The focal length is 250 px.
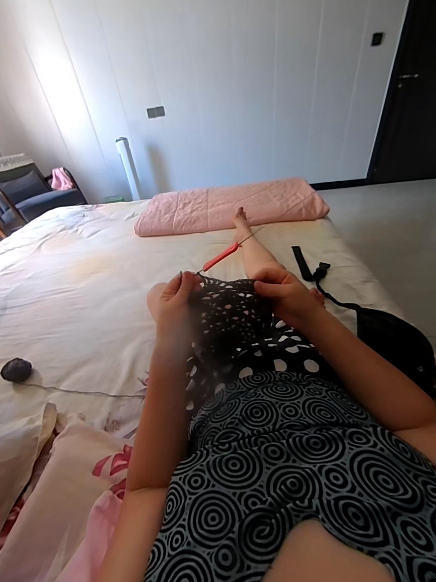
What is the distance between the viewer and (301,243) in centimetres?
103.3

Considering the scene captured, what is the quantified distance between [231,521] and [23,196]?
9.277ft

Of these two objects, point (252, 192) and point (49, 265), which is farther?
point (252, 192)

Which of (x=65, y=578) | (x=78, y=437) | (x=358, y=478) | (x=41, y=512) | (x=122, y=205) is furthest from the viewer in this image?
(x=122, y=205)

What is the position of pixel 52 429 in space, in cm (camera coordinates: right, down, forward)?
(-34.4, 28.7, 52.1)

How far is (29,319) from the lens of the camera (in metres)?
0.838

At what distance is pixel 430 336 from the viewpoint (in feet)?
6.335

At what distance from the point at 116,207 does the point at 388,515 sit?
175.2 cm

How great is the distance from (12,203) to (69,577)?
2561 millimetres

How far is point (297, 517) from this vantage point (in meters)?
0.208

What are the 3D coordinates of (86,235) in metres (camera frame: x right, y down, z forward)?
(-0.696, -0.290, 1.327)

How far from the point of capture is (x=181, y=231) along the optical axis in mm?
1241

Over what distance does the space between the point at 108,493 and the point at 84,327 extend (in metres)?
0.564

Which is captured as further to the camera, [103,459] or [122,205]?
[122,205]

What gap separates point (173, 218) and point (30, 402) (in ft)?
3.039

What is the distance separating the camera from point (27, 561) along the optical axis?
0.320 meters

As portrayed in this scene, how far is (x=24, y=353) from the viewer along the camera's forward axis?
0.717 m

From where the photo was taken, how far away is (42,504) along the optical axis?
359 millimetres

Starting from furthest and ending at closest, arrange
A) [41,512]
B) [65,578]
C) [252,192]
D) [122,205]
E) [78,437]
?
[122,205] > [252,192] > [78,437] > [41,512] > [65,578]

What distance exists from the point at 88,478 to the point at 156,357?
0.226 m

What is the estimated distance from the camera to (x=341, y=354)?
0.349 m

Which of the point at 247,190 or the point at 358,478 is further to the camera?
the point at 247,190

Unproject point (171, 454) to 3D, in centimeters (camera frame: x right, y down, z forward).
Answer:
(-6.4, 22.2, 34.3)
